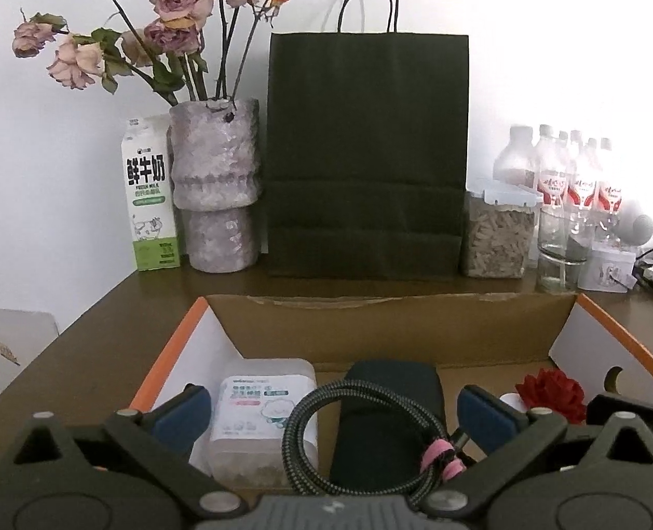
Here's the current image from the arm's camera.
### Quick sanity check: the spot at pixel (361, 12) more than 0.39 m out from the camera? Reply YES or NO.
YES

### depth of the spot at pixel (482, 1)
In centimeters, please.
The spot at pixel (482, 1) sits about 46.6 cm away.

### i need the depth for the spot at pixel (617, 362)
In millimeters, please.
That's 229 mm.

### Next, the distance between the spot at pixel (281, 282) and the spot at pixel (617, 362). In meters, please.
0.406 m

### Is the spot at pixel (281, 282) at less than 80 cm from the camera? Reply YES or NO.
YES

